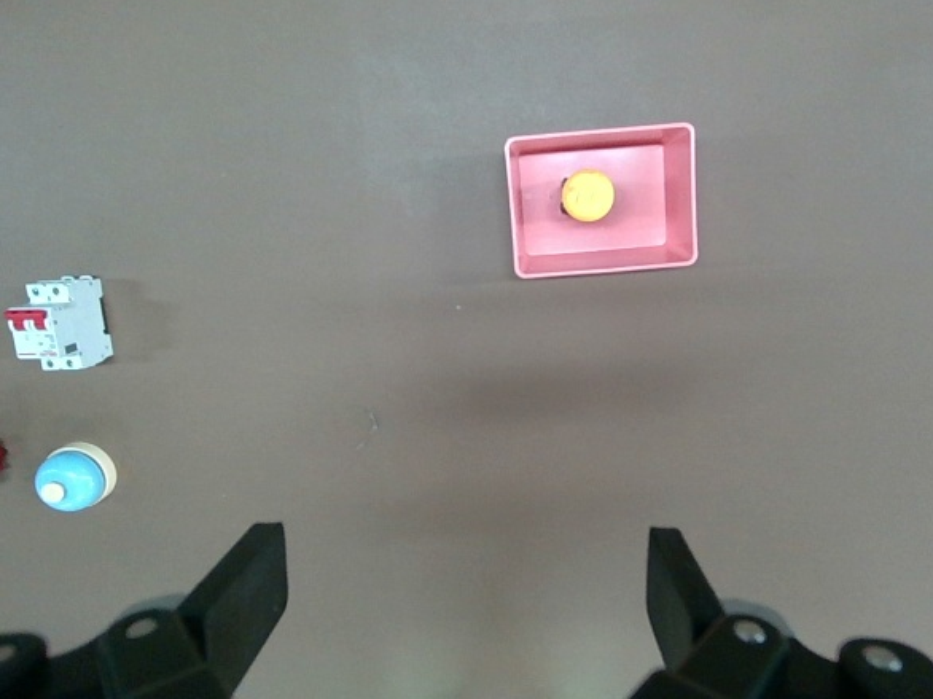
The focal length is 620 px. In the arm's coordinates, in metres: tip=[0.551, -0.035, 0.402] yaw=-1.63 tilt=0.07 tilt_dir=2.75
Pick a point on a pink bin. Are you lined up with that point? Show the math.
Pink bin: at (648, 230)
Spot straight below the gripper: (507, 303)
Offset right in the picture ≈ 0.127 m
Offset up in the picture ≈ 0.065 m
Picture right, in the arm's axes = (cos(yaw), sin(yaw)) = (cos(-1.63), sin(-1.63)) = (-0.059, -0.998)
Picture up, in the arm's axes = (-sin(yaw), cos(yaw)) = (0.998, -0.059)
Move = offset right × picture right + offset up × picture up = 0.127 × (-0.059, -0.998) + 0.065 × (0.998, -0.059) = (0.057, -0.131) m
New position = tip + move = (0.551, -0.035) + (0.057, -0.131) = (0.608, -0.166) m
Length of the move = √(0.057² + (-0.131)²) = 0.143 m
Lined up (within 0.02 m)? 0.143 ≥ 0.02, so no
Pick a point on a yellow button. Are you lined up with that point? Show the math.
Yellow button: at (589, 193)
Spot straight below the gripper: (507, 303)
Offset right in the picture ≈ 0.065 m
Offset up in the picture ≈ 0.096 m
Picture right, in the arm's axes = (cos(yaw), sin(yaw)) = (cos(-1.63), sin(-1.63)) = (-0.059, -0.998)
Picture up, in the arm's axes = (-sin(yaw), cos(yaw)) = (0.998, -0.059)
Move = offset right × picture right + offset up × picture up = 0.065 × (-0.059, -0.998) + 0.096 × (0.998, -0.059) = (0.092, -0.071) m
New position = tip + move = (0.551, -0.035) + (0.092, -0.071) = (0.643, -0.106) m
Length of the move = √(0.092² + (-0.071)²) = 0.116 m
Lined up (within 0.02 m)? 0.116 ≥ 0.02, so no
